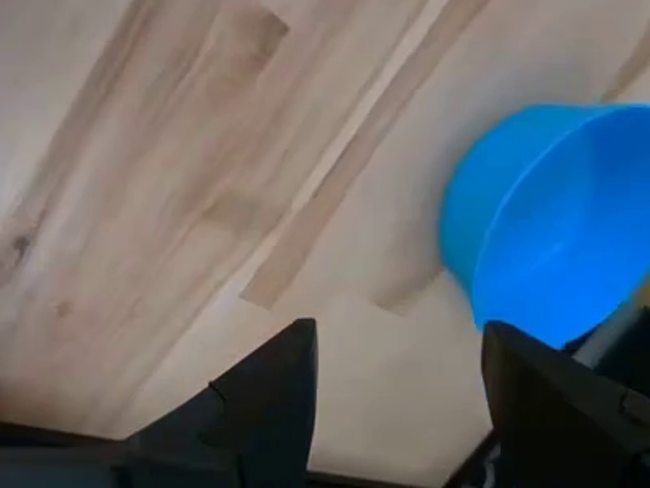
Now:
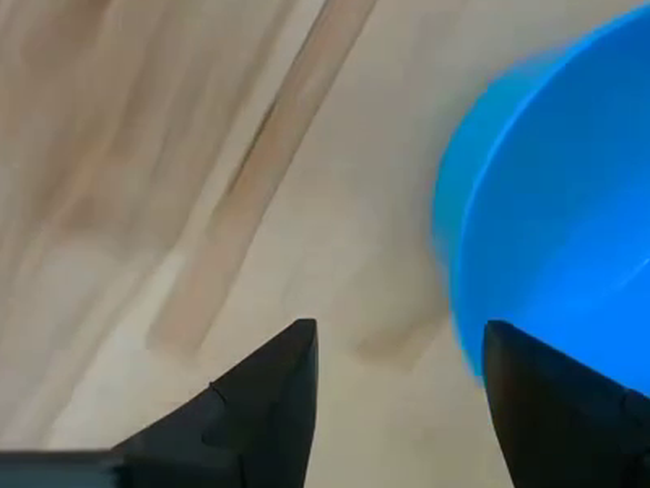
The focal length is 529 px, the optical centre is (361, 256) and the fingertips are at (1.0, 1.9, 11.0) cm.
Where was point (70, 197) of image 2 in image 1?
[211, 196]
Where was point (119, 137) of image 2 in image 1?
[250, 157]
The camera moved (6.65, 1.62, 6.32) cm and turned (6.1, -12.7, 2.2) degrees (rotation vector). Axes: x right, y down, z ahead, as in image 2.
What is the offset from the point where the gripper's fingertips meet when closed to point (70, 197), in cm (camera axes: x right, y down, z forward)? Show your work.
In image 1: (211, 196)
Lens distortion: small
With the camera's turn undone = (211, 196) rotated by (-6.1, 12.7, -2.2) degrees = (332, 257)
Disparity in x = 332 - 70 = 262 px
Pixels from centre = 332 - 361 = -29 px
Depth = (focal length * move right - pixels from centre * move ahead) / disparity = (529 * 6.65 - (-29) * 6.32) / 262 = (3517.85 - (-183.28)) / 262 = 3701.13 / 262 = 14.1 cm
Right of the camera = (x - centre x) * depth / focal length = (70 - 361) * 14.1 / 529 = -7.8 cm
Down from the camera = (y - centre y) * depth / focal length = (197 - 256) * 14.1 / 529 = -1.6 cm
From the fingertips = (right, down, depth) - fingertips = (-7.8, -1.6, 14.1) - (1.0, 1.9, 11.0) = (-8.8, -3.5, 3.1) cm
Is that point where the fingertips would close? no
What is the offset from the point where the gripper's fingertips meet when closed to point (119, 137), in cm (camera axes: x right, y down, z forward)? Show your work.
In image 1: (250, 157)
Lens distortion: small
With the camera's turn undone = (250, 157) rotated by (-6.1, 12.7, -2.2) degrees = (367, 218)
Disparity in x = 367 - 119 = 248 px
Pixels from centre = 367 - 361 = 6 px
Depth = (focal length * move right - pixels from centre * move ahead) / disparity = (529 * 6.65 - 6 * 6.32) / 248 = (3517.85 - 37.92) / 248 = 3479.93 / 248 = 14.0 cm
Right of the camera = (x - centre x) * depth / focal length = (119 - 361) * 14.0 / 529 = -6.4 cm
Down from the camera = (y - centre y) * depth / focal length = (137 - 256) * 14.0 / 529 = -3.1 cm
From the fingertips = (right, down, depth) - fingertips = (-6.4, -3.1, 14.0) - (1.0, 1.9, 11.0) = (-7.4, -5.0, 3.0) cm
Is that point where the fingertips would close? no
